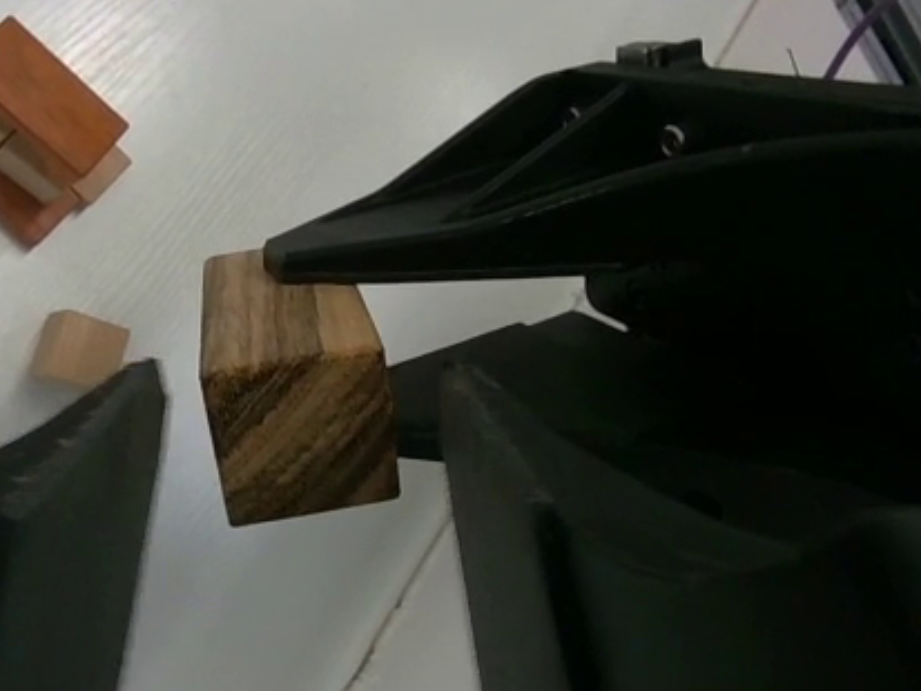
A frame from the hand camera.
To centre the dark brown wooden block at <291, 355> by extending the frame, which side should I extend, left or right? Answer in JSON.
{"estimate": "left"}
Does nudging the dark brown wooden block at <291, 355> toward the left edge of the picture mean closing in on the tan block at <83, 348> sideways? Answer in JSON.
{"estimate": "yes"}
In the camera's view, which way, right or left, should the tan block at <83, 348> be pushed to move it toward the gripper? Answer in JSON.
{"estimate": "right"}
